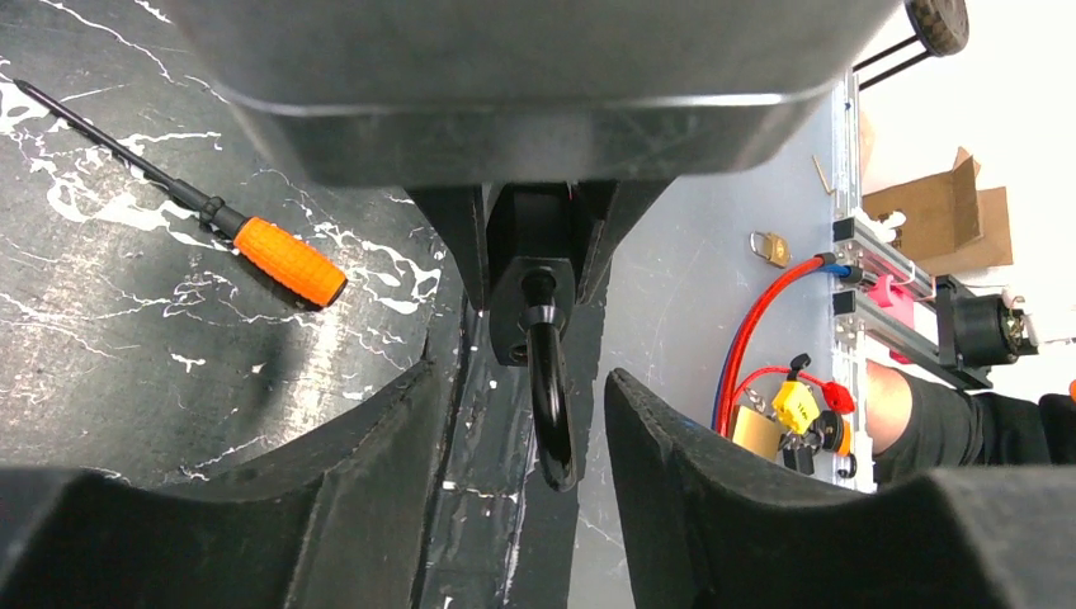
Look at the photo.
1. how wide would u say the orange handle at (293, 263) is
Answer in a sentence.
Measured across, the orange handle at (293, 263) comes to 2.6 cm.
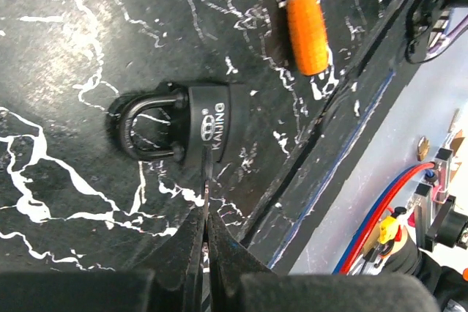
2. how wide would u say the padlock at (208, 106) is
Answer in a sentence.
Measured across, the padlock at (208, 106) comes to 5.1 cm.
